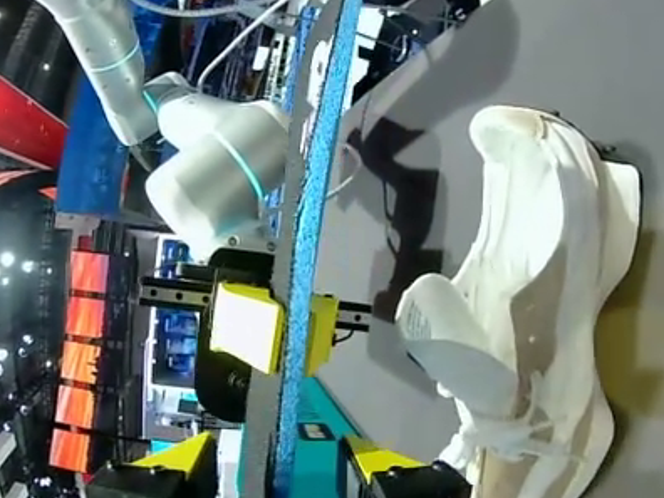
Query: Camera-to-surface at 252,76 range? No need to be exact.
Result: 2368 mm
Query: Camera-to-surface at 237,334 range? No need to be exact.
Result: 120 mm
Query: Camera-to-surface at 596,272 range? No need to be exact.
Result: 158 mm
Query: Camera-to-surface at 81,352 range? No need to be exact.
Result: 4908 mm
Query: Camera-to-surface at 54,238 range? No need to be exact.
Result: 4924 mm
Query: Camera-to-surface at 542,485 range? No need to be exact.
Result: 148 mm
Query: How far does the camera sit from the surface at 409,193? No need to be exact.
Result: 487 mm
